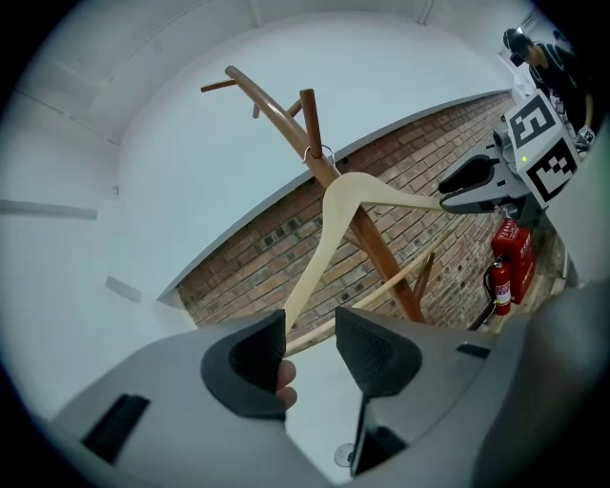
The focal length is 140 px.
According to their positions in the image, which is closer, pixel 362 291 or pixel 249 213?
pixel 249 213

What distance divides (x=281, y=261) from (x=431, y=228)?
739 mm

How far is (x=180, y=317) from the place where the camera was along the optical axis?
0.643 metres

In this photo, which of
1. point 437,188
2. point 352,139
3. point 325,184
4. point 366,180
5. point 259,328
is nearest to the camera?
point 259,328

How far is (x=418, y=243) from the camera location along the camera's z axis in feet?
1.906

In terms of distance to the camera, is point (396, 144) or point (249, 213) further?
point (396, 144)

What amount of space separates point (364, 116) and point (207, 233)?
2.606 feet

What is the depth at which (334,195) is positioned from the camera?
17.3 centimetres

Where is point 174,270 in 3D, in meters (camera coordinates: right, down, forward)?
(-0.626, 0.135, 0.536)

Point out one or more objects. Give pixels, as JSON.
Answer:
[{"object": "hanger", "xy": [352, 194]}]

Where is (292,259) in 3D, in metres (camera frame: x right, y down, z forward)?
(-0.066, 0.080, 0.636)

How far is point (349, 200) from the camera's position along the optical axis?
0.573 feet

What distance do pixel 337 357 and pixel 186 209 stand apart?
2.957ft

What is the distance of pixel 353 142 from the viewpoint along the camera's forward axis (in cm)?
46.3

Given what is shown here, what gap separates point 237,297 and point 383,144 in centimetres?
106.4

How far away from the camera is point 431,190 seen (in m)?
0.566

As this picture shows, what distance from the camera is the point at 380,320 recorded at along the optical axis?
6.6 centimetres

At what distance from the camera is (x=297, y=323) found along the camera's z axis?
2.103 feet
